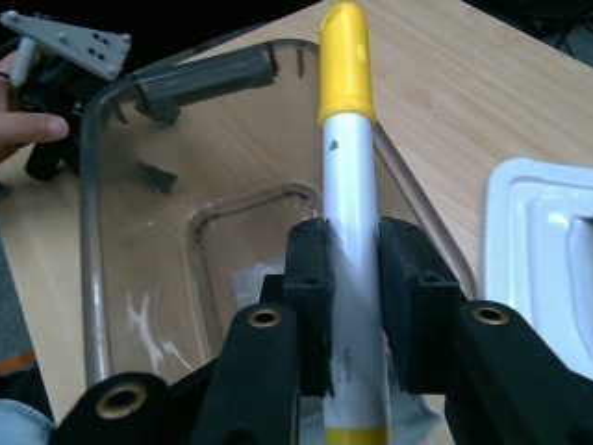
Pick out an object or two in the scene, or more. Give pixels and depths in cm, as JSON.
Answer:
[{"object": "marker", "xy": [351, 223], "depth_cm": 10.1}]

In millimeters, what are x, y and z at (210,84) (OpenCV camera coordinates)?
(-61, -98, 288)

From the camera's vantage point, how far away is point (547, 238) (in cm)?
30.7

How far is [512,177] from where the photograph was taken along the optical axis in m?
0.341

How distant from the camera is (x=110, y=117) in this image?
268 millimetres

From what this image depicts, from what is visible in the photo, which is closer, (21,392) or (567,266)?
(567,266)

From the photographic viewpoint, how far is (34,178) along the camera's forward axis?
404 millimetres

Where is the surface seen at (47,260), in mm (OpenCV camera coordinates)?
(-212, 32, 353)

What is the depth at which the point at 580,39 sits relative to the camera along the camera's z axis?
1488 mm

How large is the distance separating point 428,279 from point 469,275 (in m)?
0.108

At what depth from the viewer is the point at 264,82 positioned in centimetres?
29.7

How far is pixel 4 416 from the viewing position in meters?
0.345

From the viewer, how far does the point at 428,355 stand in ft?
0.242

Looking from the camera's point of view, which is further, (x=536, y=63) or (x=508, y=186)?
(x=536, y=63)

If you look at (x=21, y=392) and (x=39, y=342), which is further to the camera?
(x=21, y=392)

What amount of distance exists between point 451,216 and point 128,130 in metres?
0.262

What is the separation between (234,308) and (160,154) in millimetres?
134

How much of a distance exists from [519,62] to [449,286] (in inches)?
18.83
